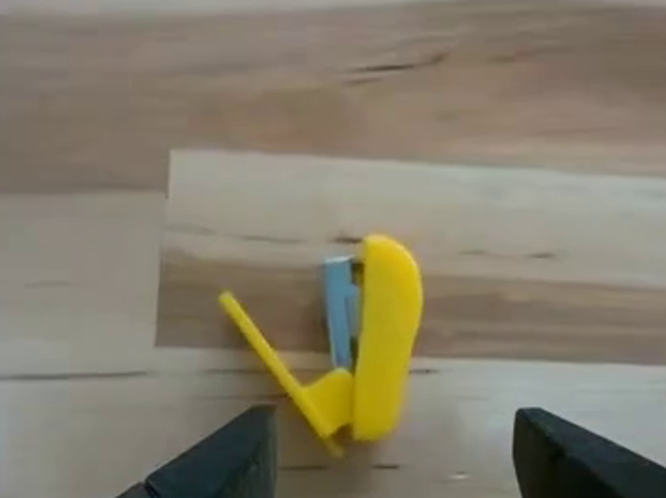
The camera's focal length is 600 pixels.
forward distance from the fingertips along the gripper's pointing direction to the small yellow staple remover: 14 millimetres
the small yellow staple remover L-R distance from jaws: 8 millimetres left
